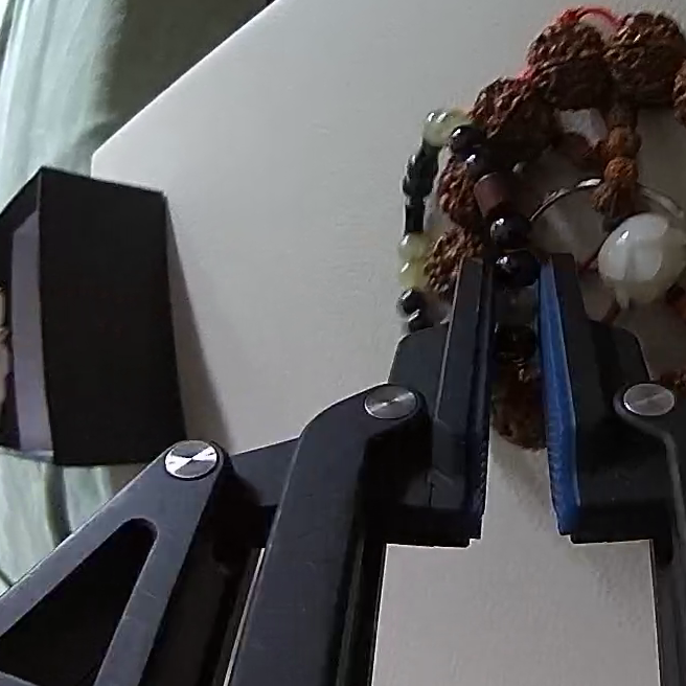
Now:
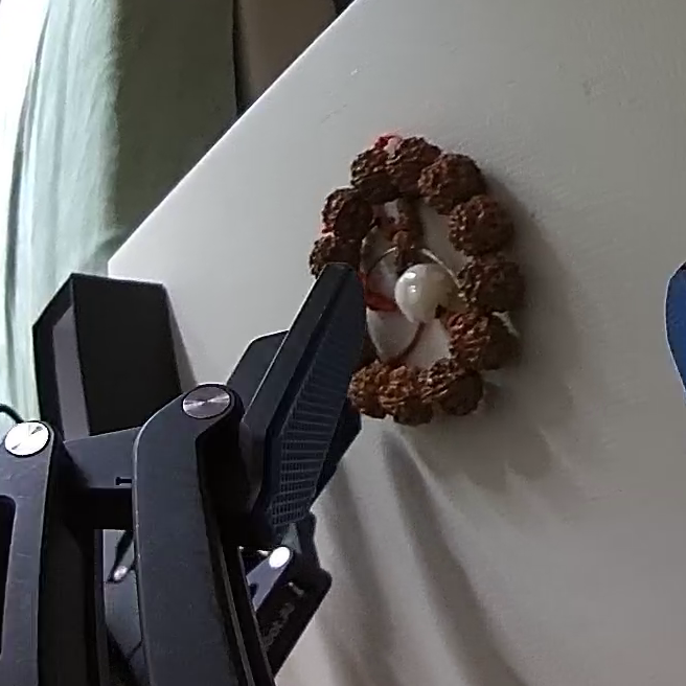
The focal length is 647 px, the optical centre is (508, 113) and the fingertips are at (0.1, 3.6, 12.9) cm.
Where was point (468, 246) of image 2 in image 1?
out of view
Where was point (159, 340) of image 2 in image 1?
[151, 262]
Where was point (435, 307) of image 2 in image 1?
[669, 288]
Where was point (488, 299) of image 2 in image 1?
out of view
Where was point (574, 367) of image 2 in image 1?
out of view
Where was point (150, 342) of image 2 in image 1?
[138, 263]
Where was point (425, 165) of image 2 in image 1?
[684, 55]
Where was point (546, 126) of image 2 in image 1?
out of view
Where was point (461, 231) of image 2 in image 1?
out of view
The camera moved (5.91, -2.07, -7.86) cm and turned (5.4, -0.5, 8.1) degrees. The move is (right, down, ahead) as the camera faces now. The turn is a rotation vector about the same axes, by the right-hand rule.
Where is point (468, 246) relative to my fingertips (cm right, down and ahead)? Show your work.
Match in image 1: out of view, so can't triangulate
Depth ≈ 18.3 cm
Right of the camera = (x - centre x) * depth / focal length = (468 - 508) * 18.3 / 647 = -1.1 cm
Down from the camera = (y - centre y) * depth / focal length = (246 - 113) * 18.3 / 647 = 3.8 cm
Offset = (right, down, depth) - fingertips = (-1.1, 3.8, 18.3) - (0.1, 3.6, 12.9) = (-1.2, 0.2, 5.4) cm
Between the fingers? no
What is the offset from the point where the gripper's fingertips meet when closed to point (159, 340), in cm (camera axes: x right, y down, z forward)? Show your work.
Match in image 1: (151, 262)
Lens distortion: too large to triangulate
Depth ≈ 29.8 cm
Right of the camera ≈ -18.9 cm
Down from the camera ≈ 12.3 cm
Offset = (right, down, depth) - fingertips = (-18.9, 12.3, 29.8) - (0.1, 3.6, 12.9) = (-19.0, 8.7, 16.9) cm
Between the fingers? no
